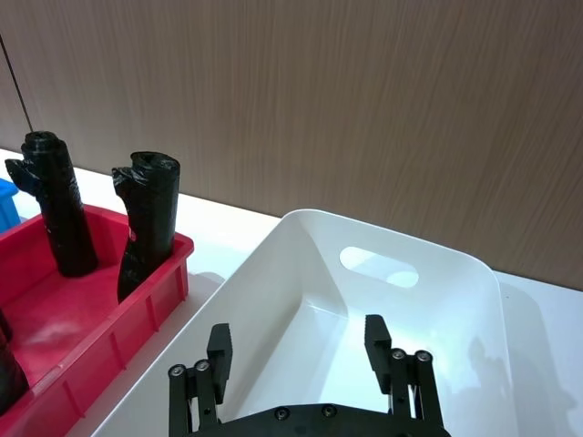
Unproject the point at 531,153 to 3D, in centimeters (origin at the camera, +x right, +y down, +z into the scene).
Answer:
(27.2, -7.4, 39.9)

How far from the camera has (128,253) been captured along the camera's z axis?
13.56 inches

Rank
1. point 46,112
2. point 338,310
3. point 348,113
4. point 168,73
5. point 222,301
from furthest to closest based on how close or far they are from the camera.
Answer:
1. point 46,112
2. point 168,73
3. point 348,113
4. point 338,310
5. point 222,301

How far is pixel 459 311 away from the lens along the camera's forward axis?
32.8cm

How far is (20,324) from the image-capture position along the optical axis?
0.350 meters

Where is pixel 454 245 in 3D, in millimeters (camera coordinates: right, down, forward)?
(224, 36, 488)

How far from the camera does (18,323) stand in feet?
1.152

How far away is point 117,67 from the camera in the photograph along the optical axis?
50.5cm

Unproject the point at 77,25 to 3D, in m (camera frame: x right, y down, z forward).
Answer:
(-0.292, -0.268, 0.489)

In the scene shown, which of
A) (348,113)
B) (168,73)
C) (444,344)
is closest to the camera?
(444,344)

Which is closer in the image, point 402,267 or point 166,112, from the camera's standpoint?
point 402,267

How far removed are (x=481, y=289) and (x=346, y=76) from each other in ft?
0.897

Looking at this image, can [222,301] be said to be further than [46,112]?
No

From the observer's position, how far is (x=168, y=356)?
0.212 m

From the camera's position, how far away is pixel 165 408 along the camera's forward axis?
0.212 m

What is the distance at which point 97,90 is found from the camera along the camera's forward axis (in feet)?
1.752

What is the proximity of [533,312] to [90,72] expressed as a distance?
0.678 meters

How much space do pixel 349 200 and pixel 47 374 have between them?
384 mm

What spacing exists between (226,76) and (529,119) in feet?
1.178

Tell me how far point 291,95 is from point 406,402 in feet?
1.303

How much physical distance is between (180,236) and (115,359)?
13.0 centimetres

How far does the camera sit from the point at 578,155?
385mm

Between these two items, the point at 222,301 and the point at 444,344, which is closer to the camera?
the point at 222,301
